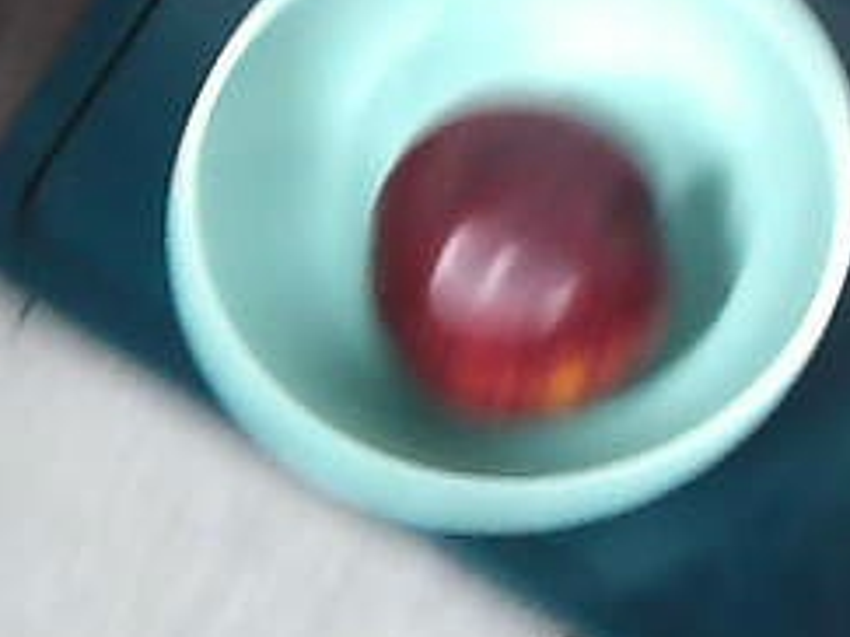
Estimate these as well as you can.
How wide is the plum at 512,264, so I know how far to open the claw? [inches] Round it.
I'd put it at 2 in.
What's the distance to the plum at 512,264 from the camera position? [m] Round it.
It's 0.28 m away.
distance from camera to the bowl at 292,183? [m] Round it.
I'd say 0.32 m.
